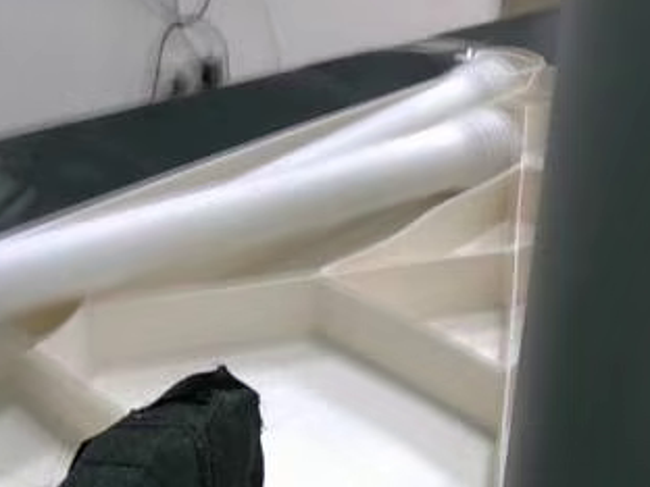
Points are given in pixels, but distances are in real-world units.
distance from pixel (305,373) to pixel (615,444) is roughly 302 millimeters
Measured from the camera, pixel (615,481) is 64 millimeters away.
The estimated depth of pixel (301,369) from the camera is 363 millimeters.
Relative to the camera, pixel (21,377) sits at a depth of 338 millimeters.
